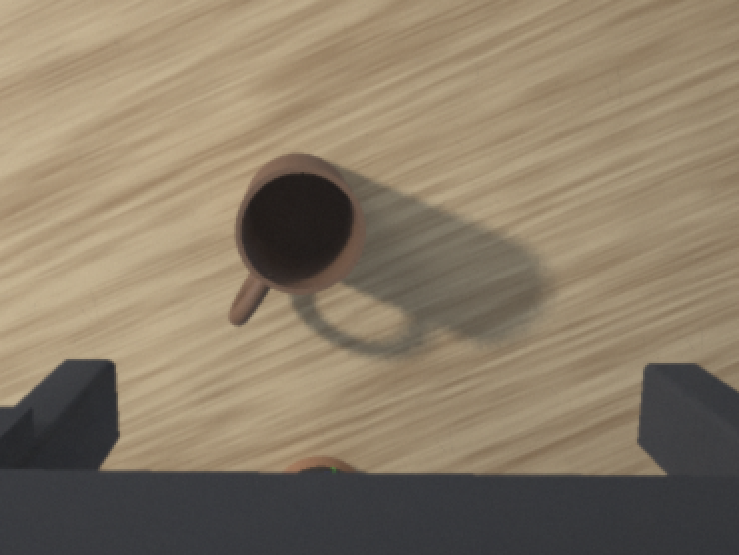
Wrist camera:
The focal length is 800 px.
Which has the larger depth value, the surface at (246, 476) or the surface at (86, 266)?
The surface at (86, 266)
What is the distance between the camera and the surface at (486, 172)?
488mm
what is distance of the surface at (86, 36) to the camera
447mm
